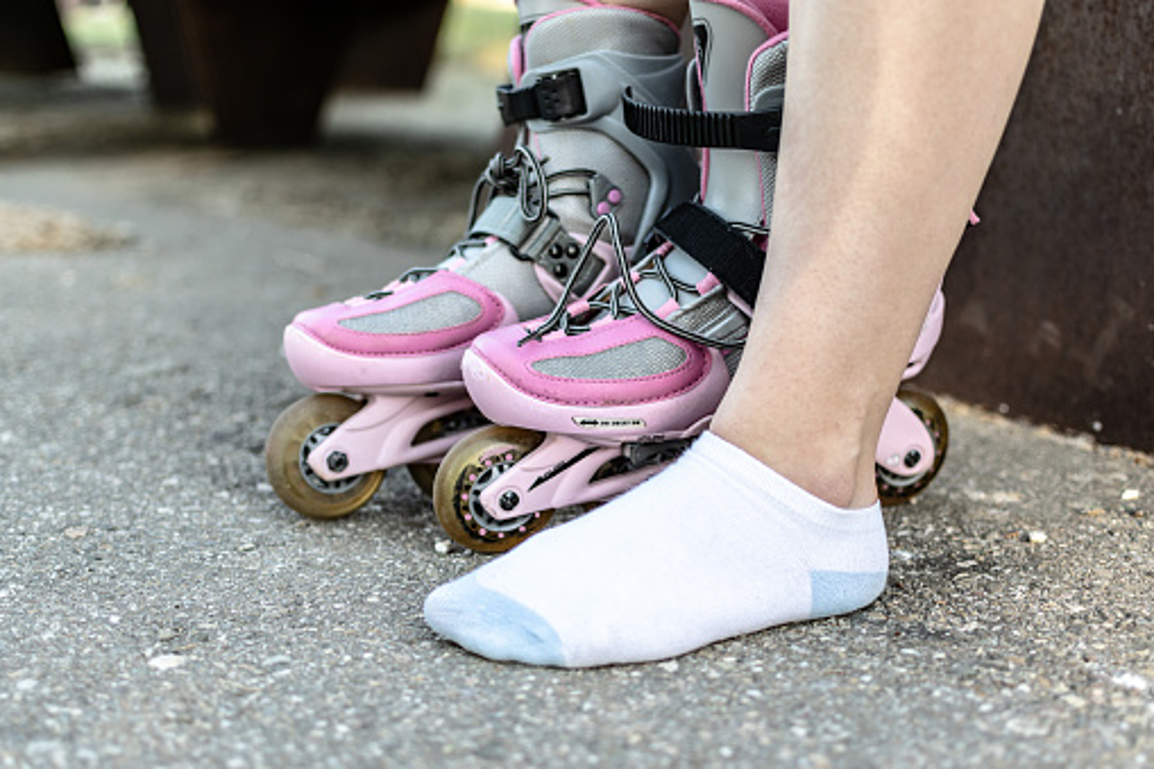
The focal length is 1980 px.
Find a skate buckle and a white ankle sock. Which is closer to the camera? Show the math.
Skate buckle: pixel (542, 98), depth ~ 115.3 cm
White ankle sock: pixel (669, 570), depth ~ 94.0 cm
Depths: 94.0 < 115.3
Closer to the camera: white ankle sock
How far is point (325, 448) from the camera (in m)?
1.117
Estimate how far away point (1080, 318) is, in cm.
128.0
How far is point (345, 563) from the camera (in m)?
1.068
